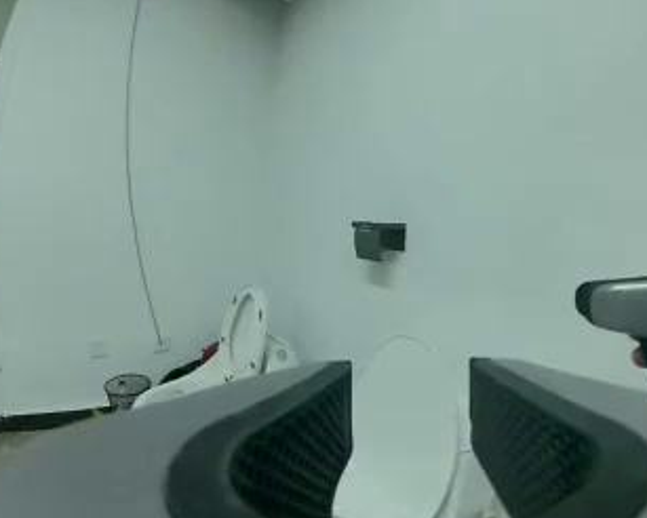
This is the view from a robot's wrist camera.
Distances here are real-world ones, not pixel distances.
A straight line from pixel (435, 85) to pixel (336, 140) would be 0.6 metres long.
Of the two, pixel (435, 85) and pixel (140, 47), the farther is pixel (140, 47).
Of pixel (222, 367) and pixel (247, 49), the lower depth value goes to pixel (222, 367).
Looking at pixel (218, 78) and pixel (163, 392), what sits nearer the lens is pixel (163, 392).
The z-distance from the camera to pixel (336, 140) is 1.4 metres.
